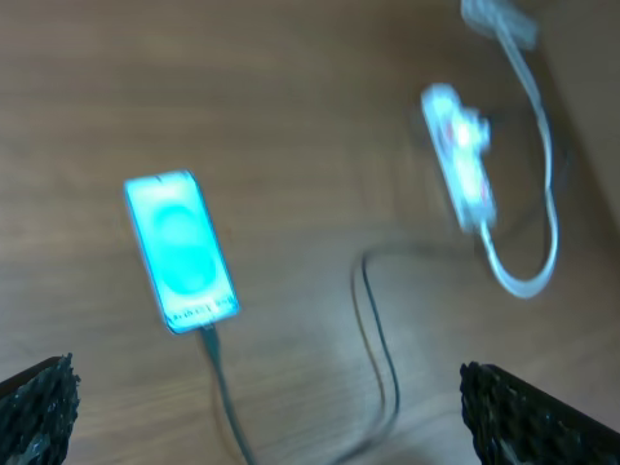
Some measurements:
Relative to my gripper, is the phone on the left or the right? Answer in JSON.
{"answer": "left"}
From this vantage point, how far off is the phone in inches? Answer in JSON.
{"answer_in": 15.4}
